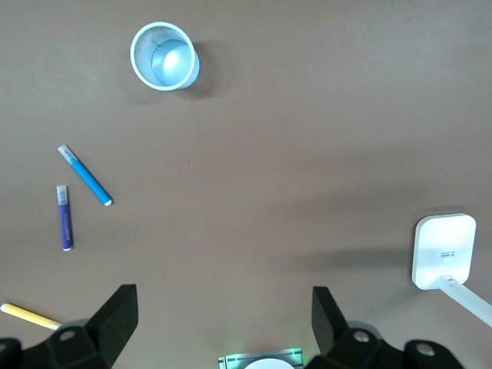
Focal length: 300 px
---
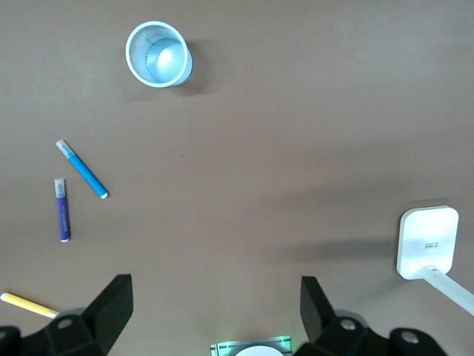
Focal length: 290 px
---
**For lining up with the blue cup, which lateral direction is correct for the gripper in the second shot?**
left

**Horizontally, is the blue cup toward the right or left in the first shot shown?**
left

